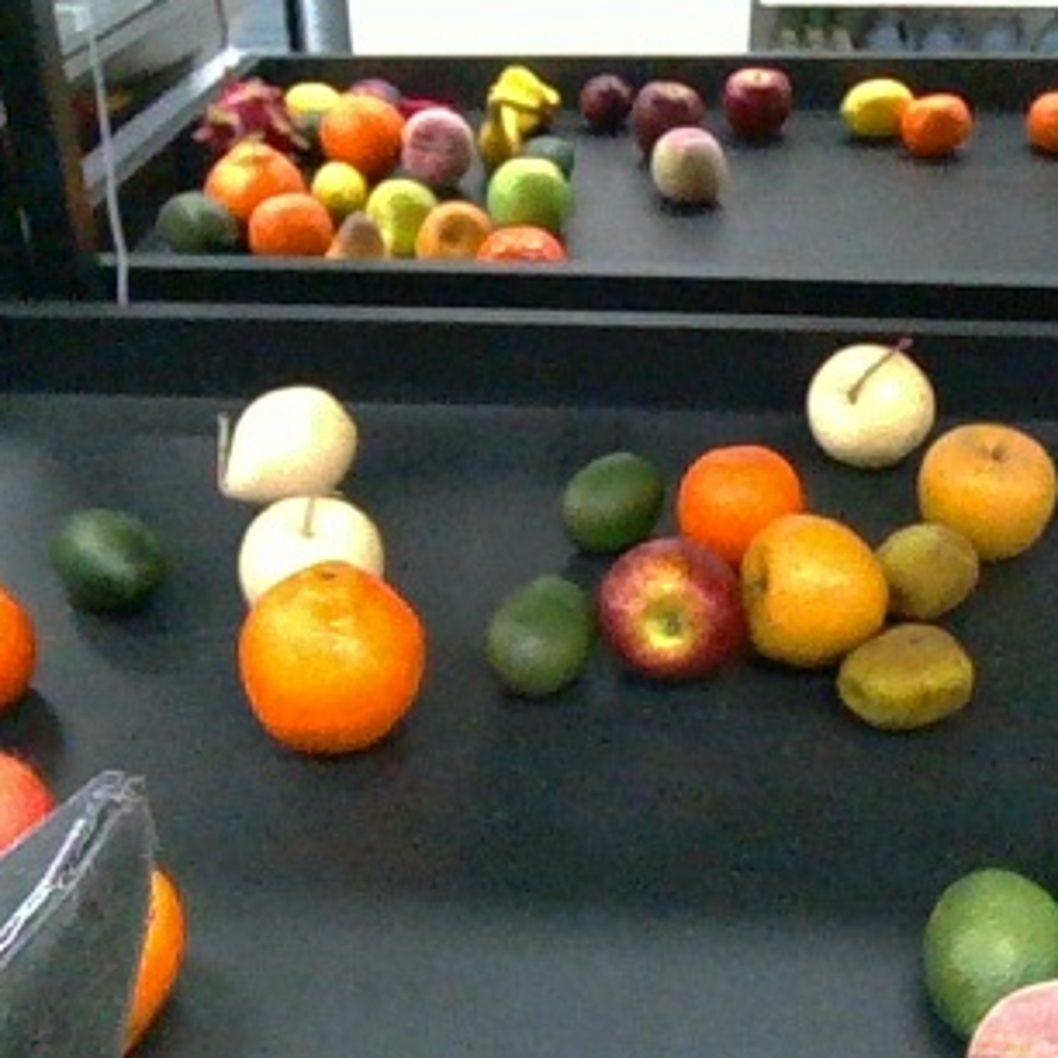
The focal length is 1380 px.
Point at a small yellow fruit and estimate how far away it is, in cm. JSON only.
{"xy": [873, 108], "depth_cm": 166.9}
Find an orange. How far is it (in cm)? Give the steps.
Pixel: (810, 589)
Edges: (798, 513), (829, 665)
Apparent size = √((829 - 798)² + (665 - 513)²) = 155 px
True size ≈ 8.8 cm
Distance = focal length · true size / apparent size = 1380 · 8.8 / 155 = 78.3 cm
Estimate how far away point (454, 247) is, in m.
1.260
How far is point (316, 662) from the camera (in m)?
0.685
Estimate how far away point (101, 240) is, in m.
1.232
